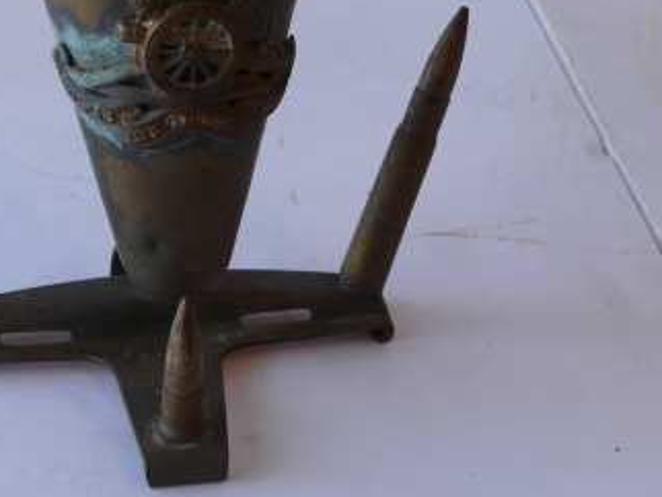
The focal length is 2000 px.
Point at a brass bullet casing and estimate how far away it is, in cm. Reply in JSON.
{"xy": [406, 165], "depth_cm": 47.2}
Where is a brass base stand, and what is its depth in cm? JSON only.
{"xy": [128, 317], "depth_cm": 48.5}
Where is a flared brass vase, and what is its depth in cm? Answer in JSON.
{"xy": [161, 99], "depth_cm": 42.5}
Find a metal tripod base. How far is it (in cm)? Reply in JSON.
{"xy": [144, 341], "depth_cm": 48.2}
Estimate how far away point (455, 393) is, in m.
0.486
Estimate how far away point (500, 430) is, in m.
0.476
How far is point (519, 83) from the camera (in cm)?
63.5
